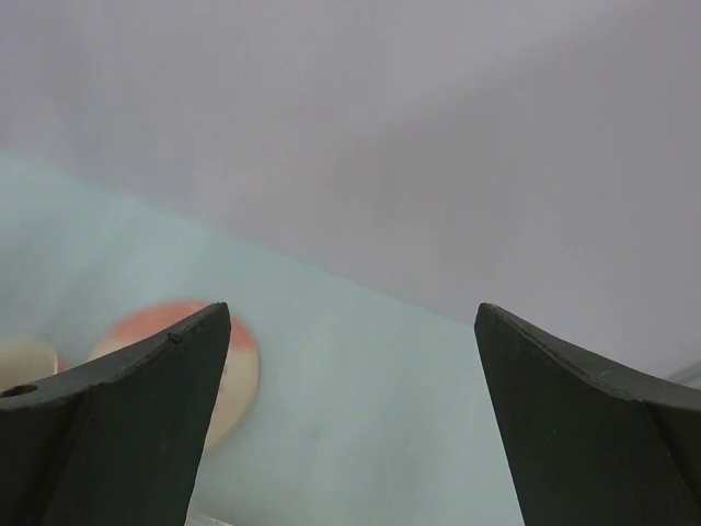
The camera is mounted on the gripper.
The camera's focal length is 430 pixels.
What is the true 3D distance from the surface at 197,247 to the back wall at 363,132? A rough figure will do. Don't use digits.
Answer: Three hundred forty millimetres
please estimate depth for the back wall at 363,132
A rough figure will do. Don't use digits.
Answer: Four hundred seventy-nine millimetres
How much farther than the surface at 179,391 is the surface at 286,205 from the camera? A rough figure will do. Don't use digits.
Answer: Four hundred ninety-five millimetres
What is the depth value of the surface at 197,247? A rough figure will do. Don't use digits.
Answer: Six hundred sixty-nine millimetres
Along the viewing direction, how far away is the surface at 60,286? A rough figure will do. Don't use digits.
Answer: Five hundred eighty-six millimetres
